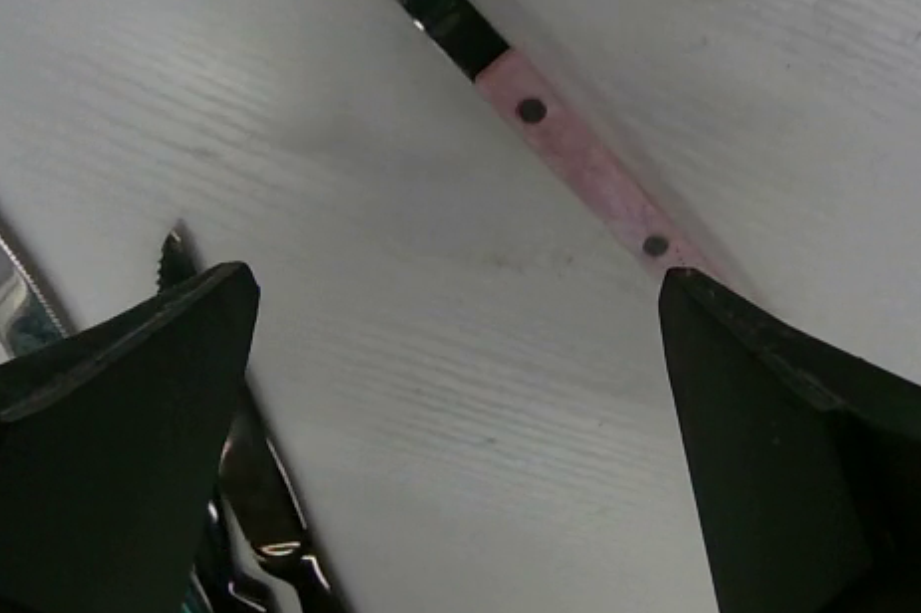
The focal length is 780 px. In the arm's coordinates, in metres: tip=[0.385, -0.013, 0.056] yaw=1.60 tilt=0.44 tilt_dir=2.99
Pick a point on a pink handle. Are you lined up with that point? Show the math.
Pink handle: at (581, 166)
Going straight down, the gripper lands at: (447, 199)
Error right in the picture ≈ 0.030 m
Error up in the picture ≈ 0.009 m
Picture right, in the arm's axes = (cos(yaw), sin(yaw)) = (cos(1.60), sin(1.60)) = (-0.029, 1.000)
Picture up, in the arm's axes = (-sin(yaw), cos(yaw)) = (-1.000, -0.029)
Move = error right × picture right + error up × picture up = 0.030 × (-0.029, 1.000) + 0.009 × (-1.000, -0.029) = (-0.010, 0.030) m
Target = tip + move = (0.385, -0.013) + (-0.010, 0.030) = (0.375, 0.017) m
Length of the move = √((-0.010)² + 0.030²) = 0.032 m
Lined up (within 0.02 m)? 0.032 ≥ 0.02, so no
